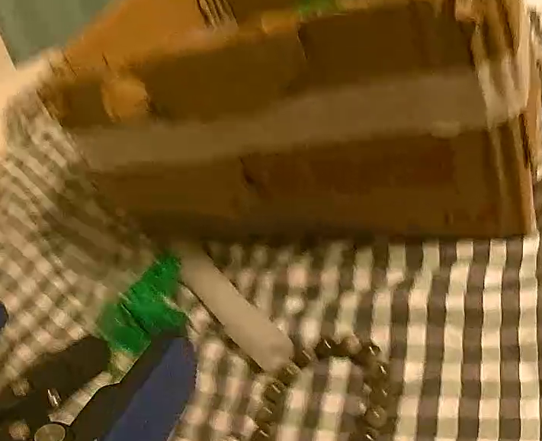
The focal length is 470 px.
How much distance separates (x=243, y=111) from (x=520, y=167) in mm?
134

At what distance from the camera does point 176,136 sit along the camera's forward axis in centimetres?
23.8

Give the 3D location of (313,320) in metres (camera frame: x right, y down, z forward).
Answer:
(0.022, 0.054, 0.250)

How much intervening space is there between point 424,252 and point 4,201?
0.352 m

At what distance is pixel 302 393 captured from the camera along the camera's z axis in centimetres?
22.4

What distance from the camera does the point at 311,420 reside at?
0.698 ft

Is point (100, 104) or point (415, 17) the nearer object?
point (415, 17)

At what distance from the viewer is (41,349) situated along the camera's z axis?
11.34 inches

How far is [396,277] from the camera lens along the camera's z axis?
0.812ft

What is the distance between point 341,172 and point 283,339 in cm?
8.9

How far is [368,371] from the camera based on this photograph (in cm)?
21.9

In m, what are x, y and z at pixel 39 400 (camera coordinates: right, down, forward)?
(-0.085, 0.062, 0.144)

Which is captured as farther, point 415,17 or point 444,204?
point 444,204

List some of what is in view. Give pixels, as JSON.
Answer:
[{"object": "bead bracelet", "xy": [322, 417]}]

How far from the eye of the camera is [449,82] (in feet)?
0.566

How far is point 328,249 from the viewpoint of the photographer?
0.271 metres

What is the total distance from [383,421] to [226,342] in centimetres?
10.0

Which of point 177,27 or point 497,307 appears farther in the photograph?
point 177,27
